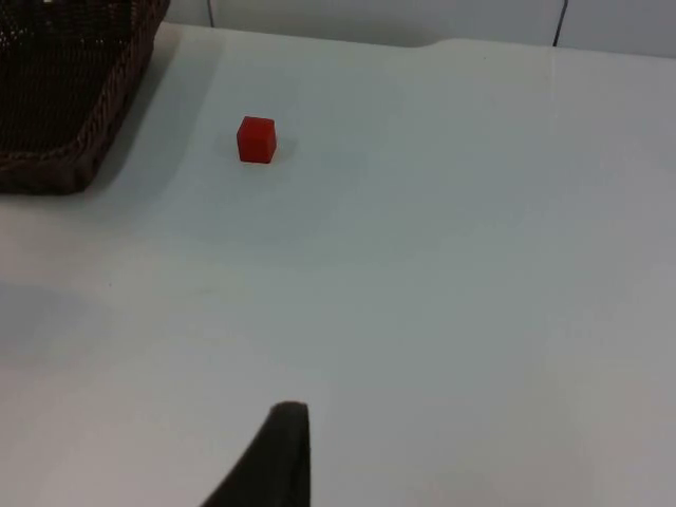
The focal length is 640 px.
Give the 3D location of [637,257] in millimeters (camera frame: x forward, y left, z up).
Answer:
(518, -240, 11)

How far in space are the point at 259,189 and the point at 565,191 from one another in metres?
0.270

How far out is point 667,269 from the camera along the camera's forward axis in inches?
20.07

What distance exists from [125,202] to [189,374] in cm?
19.2

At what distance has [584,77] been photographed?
681 mm

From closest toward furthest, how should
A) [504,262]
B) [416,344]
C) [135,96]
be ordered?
1. [416,344]
2. [504,262]
3. [135,96]

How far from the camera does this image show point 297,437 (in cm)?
9.8

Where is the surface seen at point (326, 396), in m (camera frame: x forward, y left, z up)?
(0.439, 0.007, -0.086)

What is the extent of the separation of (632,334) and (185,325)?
32.6 centimetres

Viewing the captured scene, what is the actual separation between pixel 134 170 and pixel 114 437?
0.873ft

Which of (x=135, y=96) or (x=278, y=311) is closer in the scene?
(x=278, y=311)

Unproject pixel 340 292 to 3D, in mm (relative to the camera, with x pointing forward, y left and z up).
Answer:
(497, -3, -16)

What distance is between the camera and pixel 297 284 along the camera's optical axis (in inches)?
19.76

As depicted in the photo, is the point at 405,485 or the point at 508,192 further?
the point at 508,192

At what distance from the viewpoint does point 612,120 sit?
2.076 feet

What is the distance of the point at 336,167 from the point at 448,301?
179mm

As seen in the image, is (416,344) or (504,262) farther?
(504,262)

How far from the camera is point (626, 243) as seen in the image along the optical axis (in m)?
0.528

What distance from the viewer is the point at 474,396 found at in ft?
1.438

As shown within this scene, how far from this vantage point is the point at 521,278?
505mm

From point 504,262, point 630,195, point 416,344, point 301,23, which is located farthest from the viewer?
point 301,23

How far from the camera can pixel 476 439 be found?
41.8 centimetres

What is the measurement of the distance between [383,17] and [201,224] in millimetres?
354
